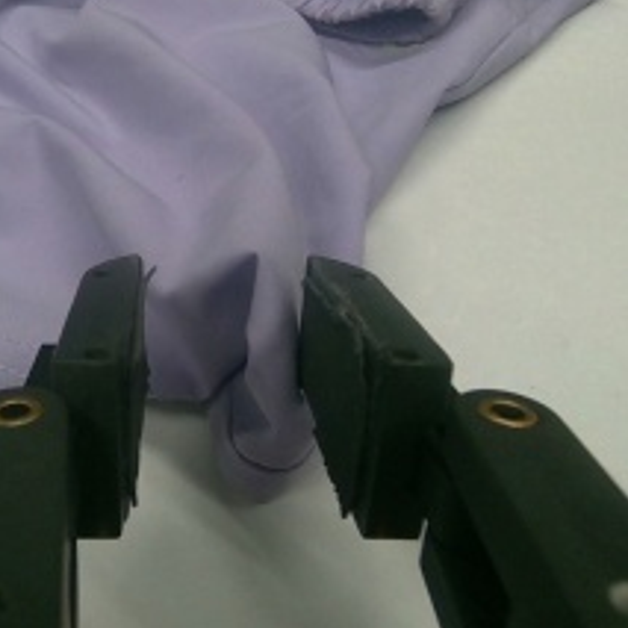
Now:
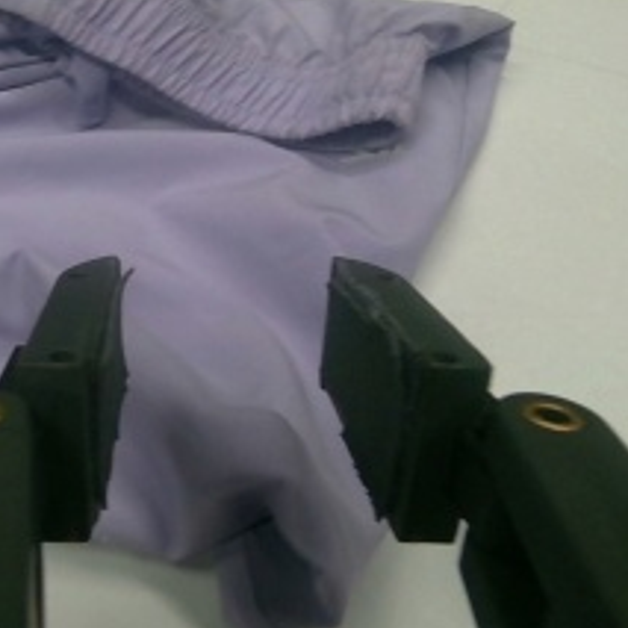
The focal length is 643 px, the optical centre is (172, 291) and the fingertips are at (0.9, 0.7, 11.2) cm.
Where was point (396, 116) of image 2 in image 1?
[428, 5]
